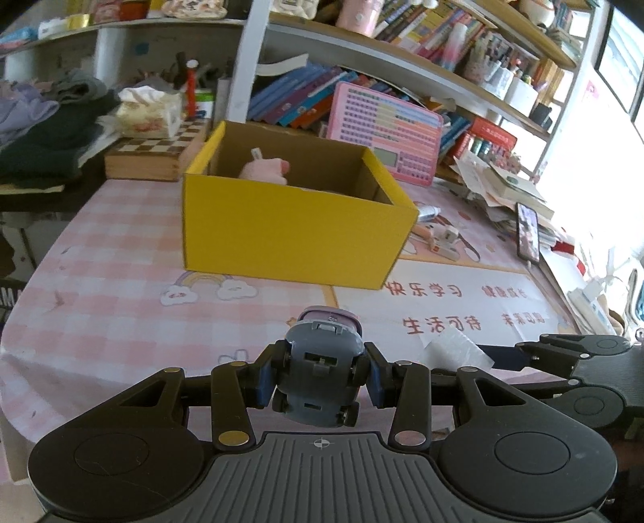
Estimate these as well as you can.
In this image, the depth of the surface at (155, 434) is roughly 2.2 inches.
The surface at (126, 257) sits 11.8 inches from the camera.
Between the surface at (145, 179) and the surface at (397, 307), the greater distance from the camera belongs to the surface at (145, 179).
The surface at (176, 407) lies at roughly 2.8 inches from the camera.
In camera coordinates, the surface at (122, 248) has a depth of 12.2 inches.
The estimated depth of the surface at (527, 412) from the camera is 2.4 inches.
